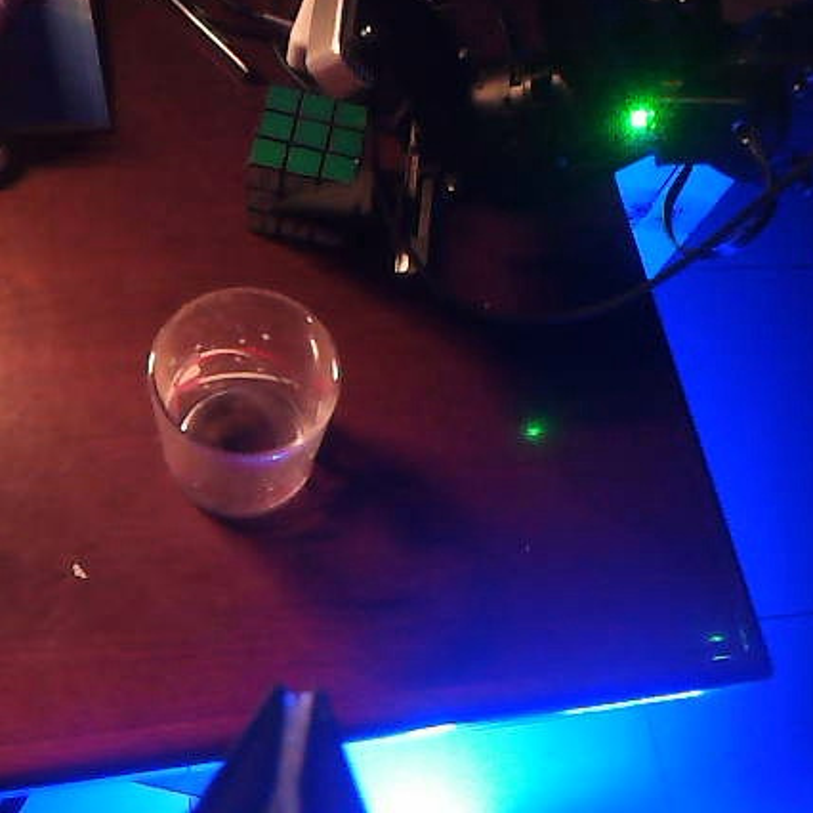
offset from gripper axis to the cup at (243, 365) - 2.4 inches to the left, then 5.2 inches down
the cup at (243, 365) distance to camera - 16.9 inches
